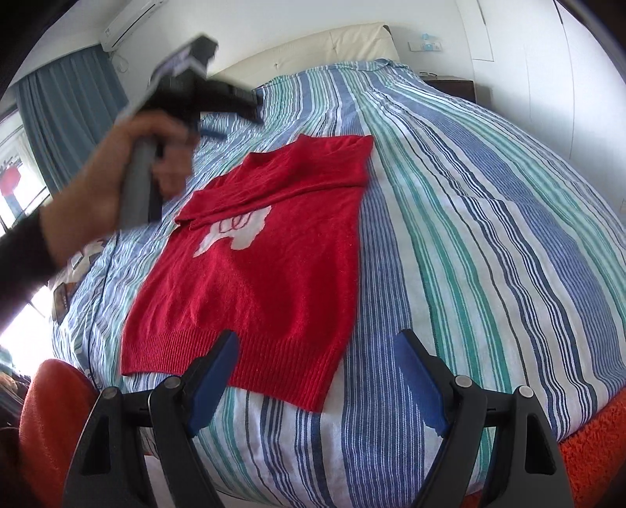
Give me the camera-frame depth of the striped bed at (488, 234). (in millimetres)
about 185 mm
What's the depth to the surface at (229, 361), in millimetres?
about 99 mm
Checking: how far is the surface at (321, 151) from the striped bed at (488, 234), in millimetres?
about 340 mm
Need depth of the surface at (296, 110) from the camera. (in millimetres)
about 1033 mm
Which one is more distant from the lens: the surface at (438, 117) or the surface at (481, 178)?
the surface at (438, 117)
